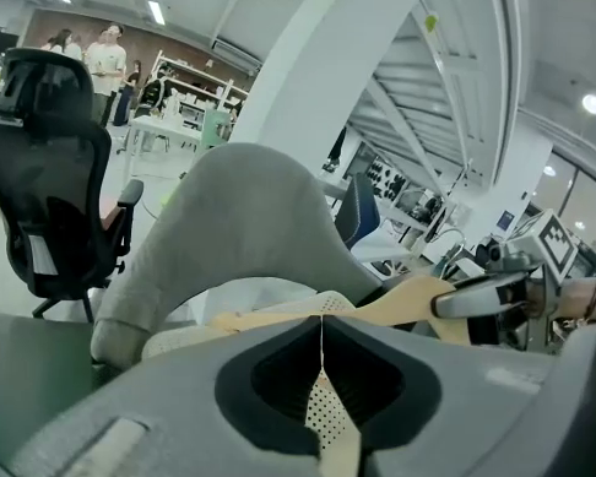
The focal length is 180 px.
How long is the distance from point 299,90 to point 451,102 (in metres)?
1.076

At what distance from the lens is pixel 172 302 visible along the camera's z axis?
0.256 meters

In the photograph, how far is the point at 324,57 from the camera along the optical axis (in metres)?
0.309

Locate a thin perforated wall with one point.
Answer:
[334, 454]

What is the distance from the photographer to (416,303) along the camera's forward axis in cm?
16.0

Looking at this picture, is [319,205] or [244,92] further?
[244,92]

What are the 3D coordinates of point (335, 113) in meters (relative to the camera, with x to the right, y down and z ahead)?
(0.091, -0.329, 0.417)

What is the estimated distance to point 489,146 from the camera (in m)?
1.800

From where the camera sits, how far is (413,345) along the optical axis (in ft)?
0.211

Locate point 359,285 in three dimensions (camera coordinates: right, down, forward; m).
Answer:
(0.144, 0.112, 0.417)

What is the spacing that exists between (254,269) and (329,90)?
0.461 meters

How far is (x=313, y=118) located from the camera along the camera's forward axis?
402mm

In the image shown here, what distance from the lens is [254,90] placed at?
45.0 centimetres

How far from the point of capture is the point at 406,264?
301.8 cm

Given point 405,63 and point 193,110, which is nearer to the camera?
point 405,63

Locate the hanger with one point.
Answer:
[389,299]

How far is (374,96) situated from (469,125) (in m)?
3.130

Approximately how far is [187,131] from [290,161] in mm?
2052

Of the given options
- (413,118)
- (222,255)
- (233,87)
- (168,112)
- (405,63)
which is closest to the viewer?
(222,255)
